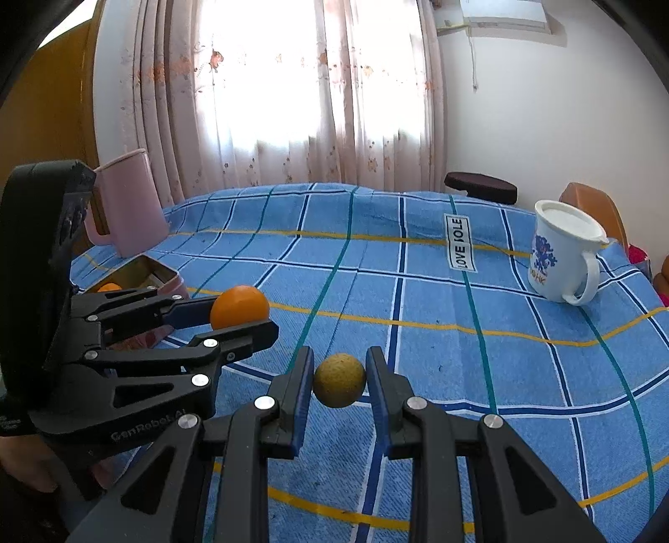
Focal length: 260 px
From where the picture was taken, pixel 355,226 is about 36.3 centimetres away.
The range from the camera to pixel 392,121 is 157.0 centimetres.
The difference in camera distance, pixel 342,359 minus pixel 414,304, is -12.0 centimetres.
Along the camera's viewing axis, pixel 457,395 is 15.0 centimetres out.
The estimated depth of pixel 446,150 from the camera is 205.6 centimetres.
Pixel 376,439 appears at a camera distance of 13.4 centimetres.
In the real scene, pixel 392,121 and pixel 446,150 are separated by 81.5 centimetres, point to point.
